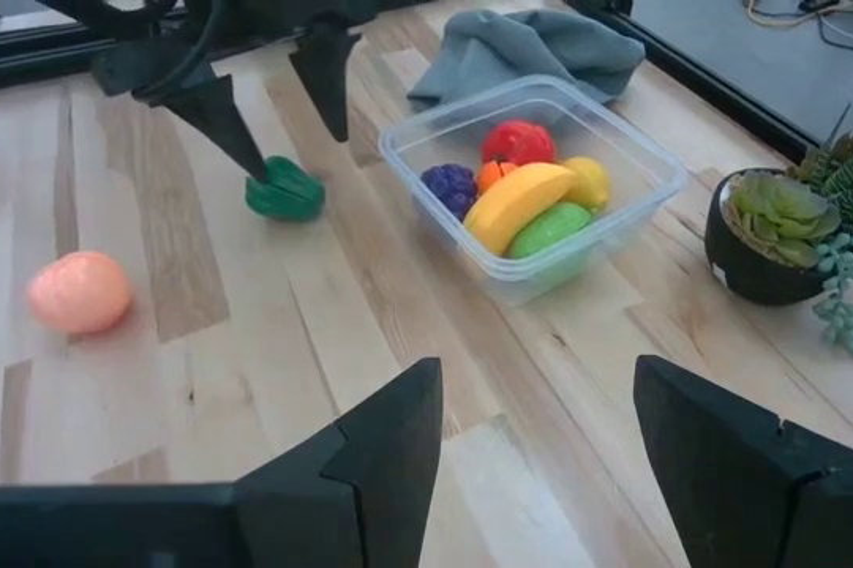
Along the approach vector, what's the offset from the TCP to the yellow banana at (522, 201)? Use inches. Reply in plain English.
I'd say 9.3 in.

